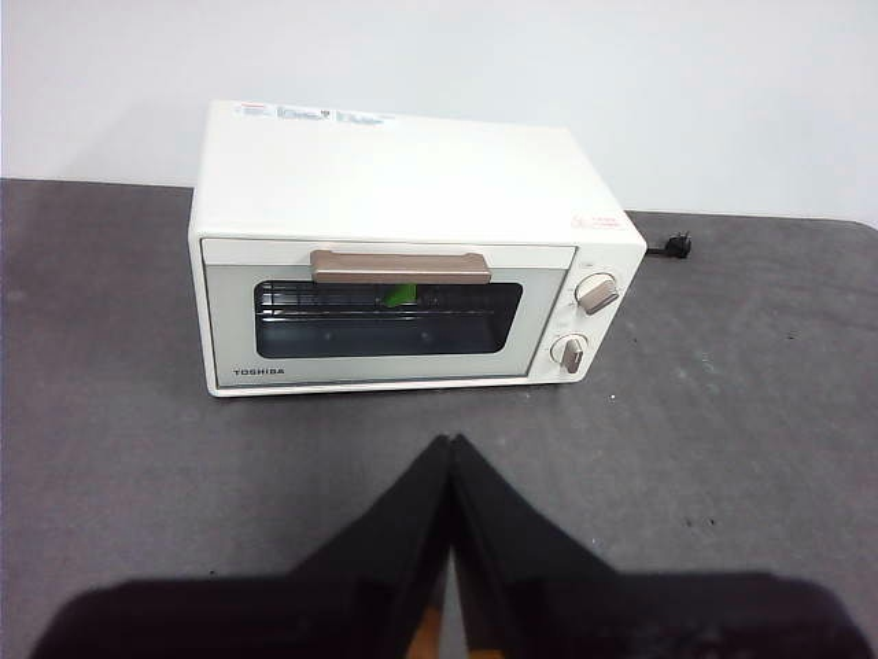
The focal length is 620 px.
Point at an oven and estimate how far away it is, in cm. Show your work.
Pixel: (413, 262)
Edges: (190, 249), (644, 249)
Size in the image = 644 - 190 = 454 px
True size ≈ 35.5 cm
Distance = focal length * true size / size in the image = 620 * 35.5 / 454 = 48.5 cm
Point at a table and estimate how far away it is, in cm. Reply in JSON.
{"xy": [741, 398], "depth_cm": 71.0}
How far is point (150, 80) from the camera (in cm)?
72.3
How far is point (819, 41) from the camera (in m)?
0.839
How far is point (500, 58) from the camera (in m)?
0.779
